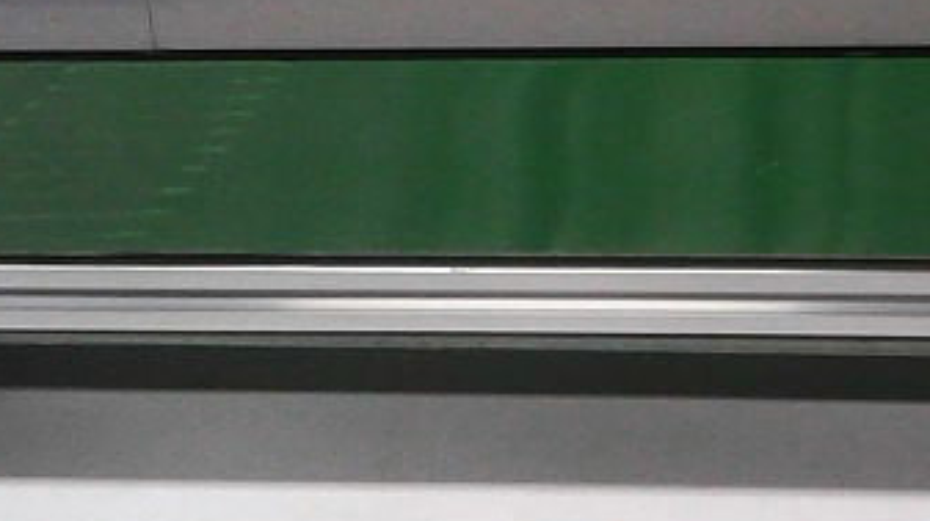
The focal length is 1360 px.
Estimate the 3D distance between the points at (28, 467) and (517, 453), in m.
0.14
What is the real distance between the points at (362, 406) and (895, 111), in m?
0.19
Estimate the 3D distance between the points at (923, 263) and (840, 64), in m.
0.14
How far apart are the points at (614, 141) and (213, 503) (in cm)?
15.9
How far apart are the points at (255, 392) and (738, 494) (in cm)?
15.7
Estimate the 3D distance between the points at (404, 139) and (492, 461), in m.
0.11
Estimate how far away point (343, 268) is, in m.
0.36
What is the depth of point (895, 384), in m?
0.42
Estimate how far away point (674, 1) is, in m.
0.69
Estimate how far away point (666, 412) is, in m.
0.41
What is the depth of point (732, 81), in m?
0.47
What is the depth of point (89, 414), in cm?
41.5
